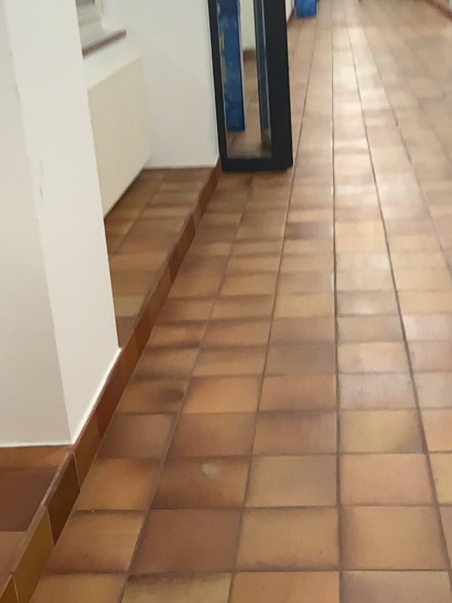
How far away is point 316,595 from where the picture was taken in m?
2.02

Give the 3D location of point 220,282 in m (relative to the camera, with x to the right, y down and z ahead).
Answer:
(-0.02, -0.08, 3.83)

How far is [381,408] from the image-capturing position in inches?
109

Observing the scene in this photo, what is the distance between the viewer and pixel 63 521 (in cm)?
237

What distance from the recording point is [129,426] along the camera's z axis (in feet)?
9.18

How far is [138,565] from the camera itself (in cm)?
218

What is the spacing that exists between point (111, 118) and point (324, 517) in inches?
107

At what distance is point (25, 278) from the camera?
7.74ft

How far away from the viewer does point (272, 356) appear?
3.17 metres

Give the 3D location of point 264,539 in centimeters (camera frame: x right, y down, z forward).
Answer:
(9, 57, 223)

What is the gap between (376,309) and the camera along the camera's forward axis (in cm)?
346

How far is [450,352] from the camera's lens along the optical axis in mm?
3062

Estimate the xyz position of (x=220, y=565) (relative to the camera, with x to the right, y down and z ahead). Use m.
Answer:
(-0.01, 0.61, 2.16)
